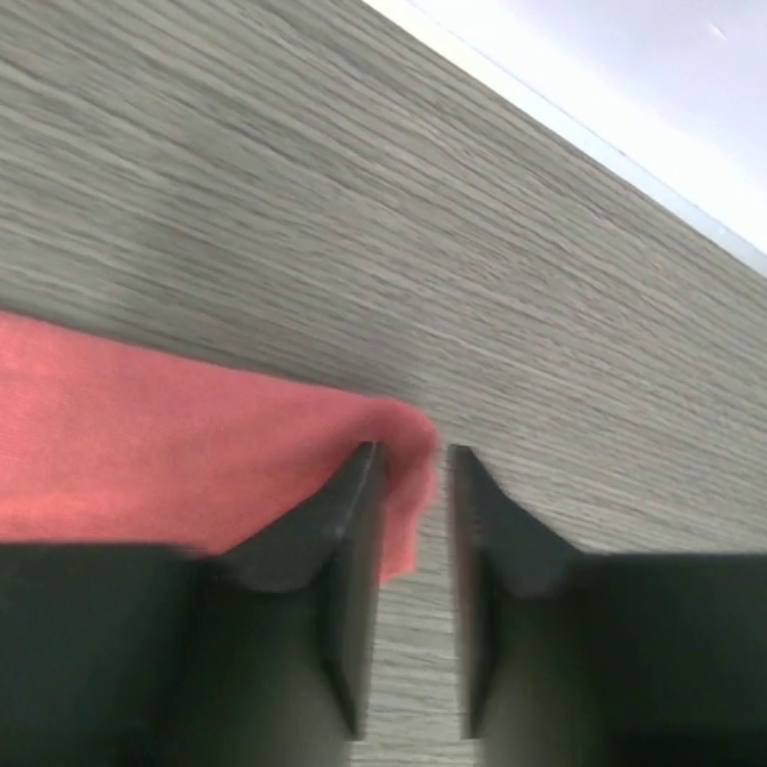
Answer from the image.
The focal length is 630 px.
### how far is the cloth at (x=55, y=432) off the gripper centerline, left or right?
The TCP must translate sideways to align with the cloth at (x=55, y=432), by 0.073 m to the left.

